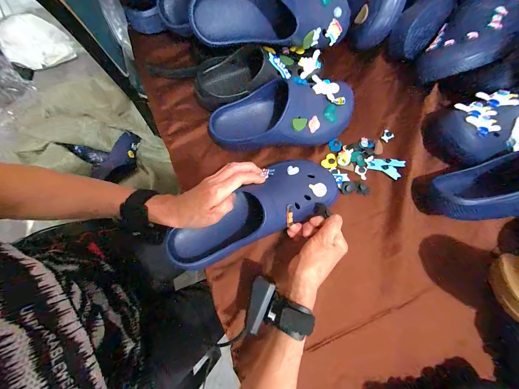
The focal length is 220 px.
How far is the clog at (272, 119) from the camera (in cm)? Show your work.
Opposite edges: (209, 118), (354, 107)
True span ~ 26.9 cm
Span in the image = sqrt((354 - 209)**2 + (118 - 107)**2) = 145 px
Distance from the camera = focal length * true span / span in the image = 220 * 26.9 / 145 = 40.8 cm
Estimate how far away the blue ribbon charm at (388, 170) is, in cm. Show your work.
Opposite edges: (365, 160), (405, 166)
True span ~ 7.7 cm
Span in the image = sqrt((405 - 365)**2 + (166 - 160)**2) = 40 px
Distance from the camera = focal length * true span / span in the image = 220 * 7.7 / 40 = 42.4 cm
